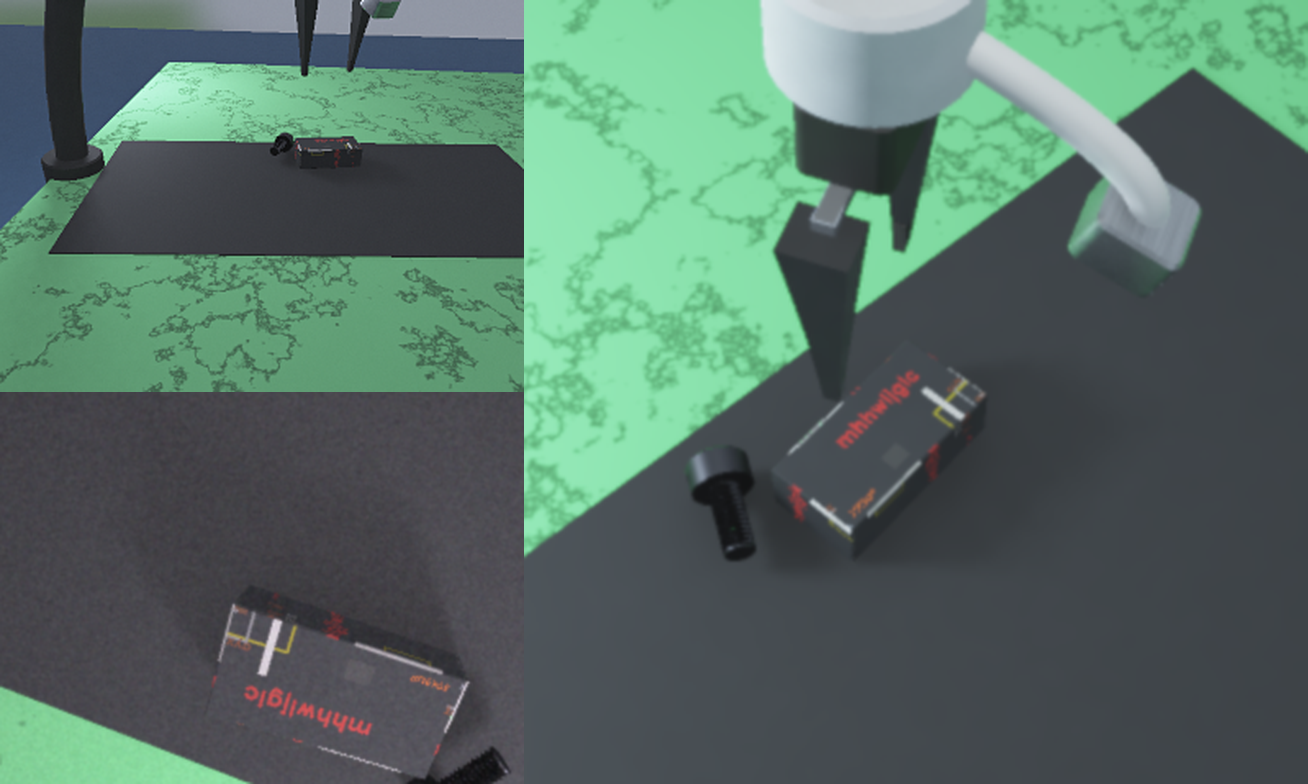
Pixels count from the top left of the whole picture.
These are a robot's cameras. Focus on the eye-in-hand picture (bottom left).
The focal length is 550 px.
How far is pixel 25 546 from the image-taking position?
0.265 meters

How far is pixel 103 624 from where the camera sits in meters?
0.268

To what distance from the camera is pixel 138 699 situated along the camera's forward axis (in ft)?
0.898

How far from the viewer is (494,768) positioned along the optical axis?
0.225 meters

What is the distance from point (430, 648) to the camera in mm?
235

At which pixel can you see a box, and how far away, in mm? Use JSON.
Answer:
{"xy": [335, 682], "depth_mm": 219}
